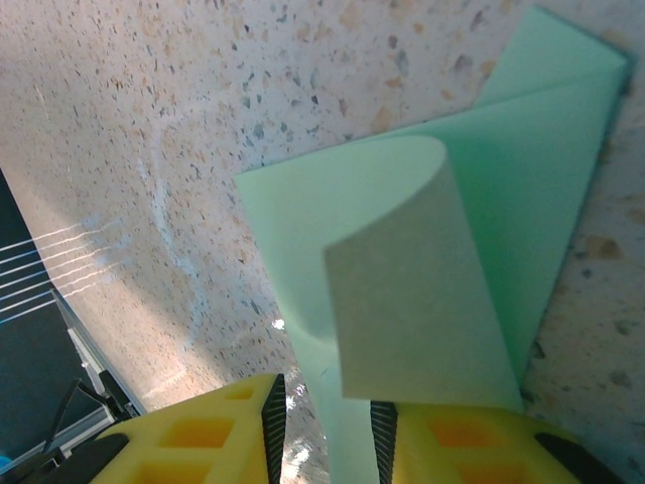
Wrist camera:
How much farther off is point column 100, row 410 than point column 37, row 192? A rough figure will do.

Around 38 centimeters.

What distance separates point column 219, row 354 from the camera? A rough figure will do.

Around 17 centimeters.

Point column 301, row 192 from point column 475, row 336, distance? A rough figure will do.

Around 5 centimeters.

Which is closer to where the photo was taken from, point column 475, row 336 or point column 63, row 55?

Point column 475, row 336.

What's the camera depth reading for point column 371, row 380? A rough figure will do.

Around 8 centimeters.

